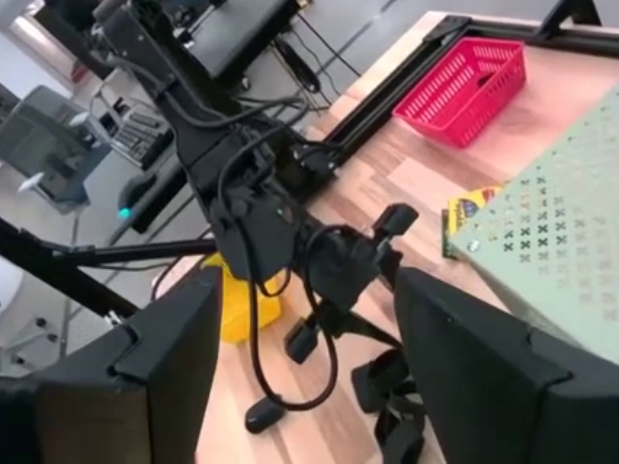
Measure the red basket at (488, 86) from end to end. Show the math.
Physical span ≈ 16.1 cm
Opposite edges: (423, 133), (515, 41)
Apparent span = √((515 - 423)² + (133 - 41)²) = 130 px
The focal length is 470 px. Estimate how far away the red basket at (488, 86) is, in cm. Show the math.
Depth = focal length × physical span / apparent span = 470 × 16.1 / 130 = 58.2 cm
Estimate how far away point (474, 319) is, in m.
0.077
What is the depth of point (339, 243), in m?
0.393
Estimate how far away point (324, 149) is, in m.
0.801
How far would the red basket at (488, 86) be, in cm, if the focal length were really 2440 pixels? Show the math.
Depth = focal length × physical span / apparent span = 2440 × 16.1 / 130 = 302.2 cm
